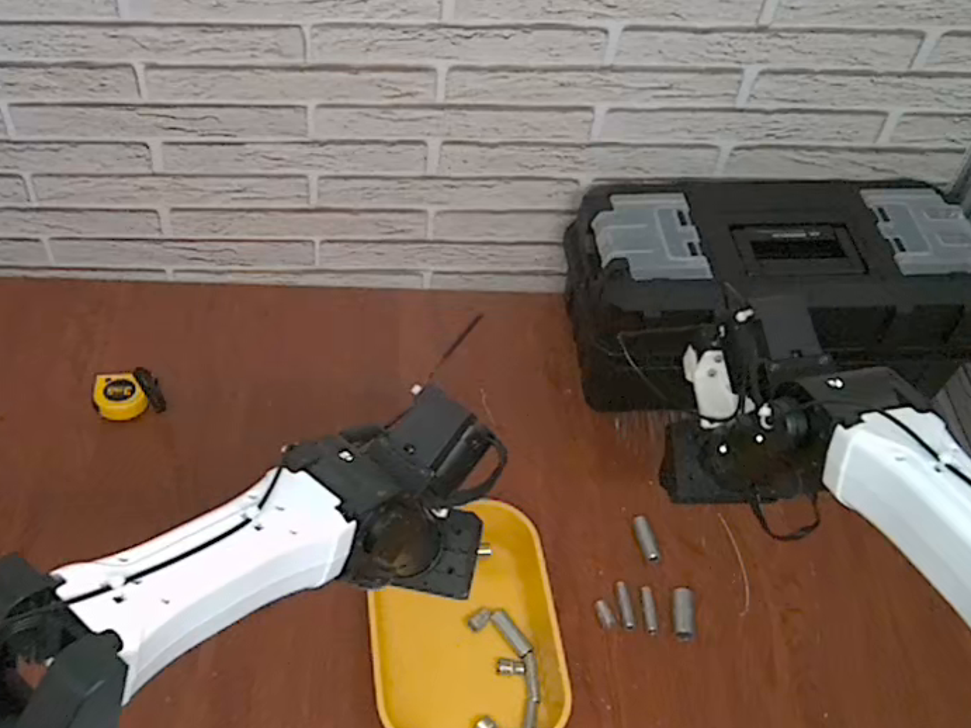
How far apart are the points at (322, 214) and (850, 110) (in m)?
0.579
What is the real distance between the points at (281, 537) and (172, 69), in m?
0.645
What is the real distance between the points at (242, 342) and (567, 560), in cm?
44.8
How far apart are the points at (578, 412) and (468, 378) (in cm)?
13.0
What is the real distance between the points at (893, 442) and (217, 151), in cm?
76.4
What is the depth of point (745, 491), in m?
0.782
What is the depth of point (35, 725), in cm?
46.5
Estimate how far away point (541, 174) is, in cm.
114.1
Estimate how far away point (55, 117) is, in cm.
107.9
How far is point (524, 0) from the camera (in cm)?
97.7
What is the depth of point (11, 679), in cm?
53.1
